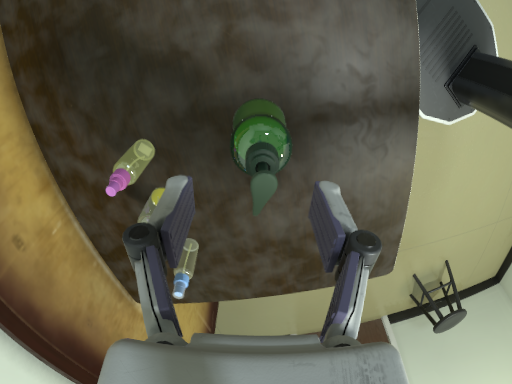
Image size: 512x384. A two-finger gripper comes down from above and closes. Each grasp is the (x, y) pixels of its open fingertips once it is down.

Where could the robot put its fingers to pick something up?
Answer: [[238, 178], [287, 179]]

